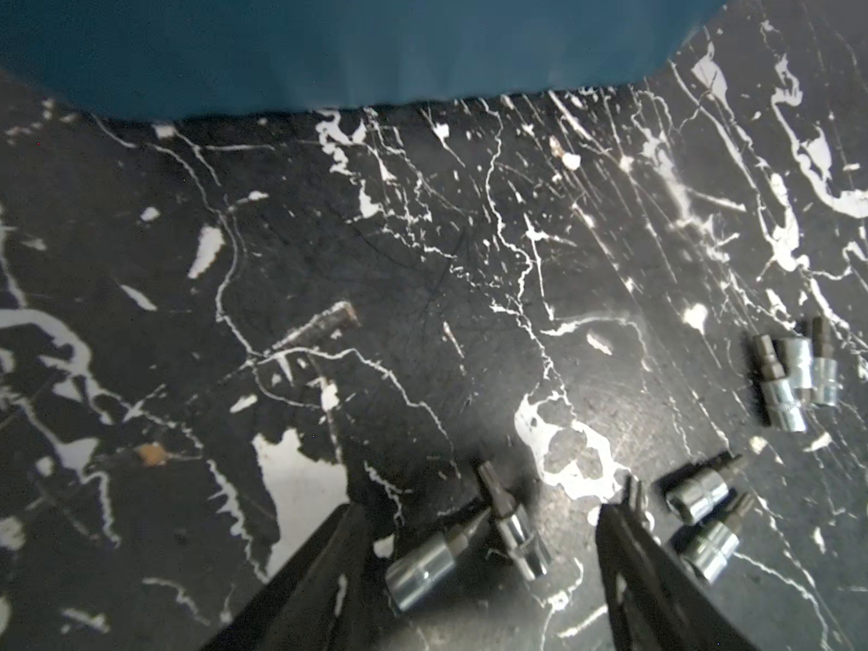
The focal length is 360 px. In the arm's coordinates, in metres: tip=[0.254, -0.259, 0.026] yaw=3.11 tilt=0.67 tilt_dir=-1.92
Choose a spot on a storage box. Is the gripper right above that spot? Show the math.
Storage box: pixel (312, 50)
Where the gripper would land: (470, 500)
Offset right in the image ~ -0.046 m
Offset up in the image ~ 0.109 m
Image right, in the arm's axes = (cos(yaw), sin(yaw)) = (cos(3.11), sin(3.11)) = (-1.000, 0.032)
Image up, in the arm's axes = (-sin(yaw), cos(yaw)) = (-0.032, -1.000)
Move = offset right * image right + offset up * image up = -0.046 * (-1.000, 0.032) + 0.109 * (-0.032, -1.000) = (0.043, -0.110) m
New position = tip + move = (0.254, -0.259) + (0.043, -0.110) = (0.297, -0.369) m
Length of the move = sqrt(0.043**2 + (-0.110)**2) = 0.118 m
Lined up (within 0.02 m)? 0.118 >= 0.02, so no
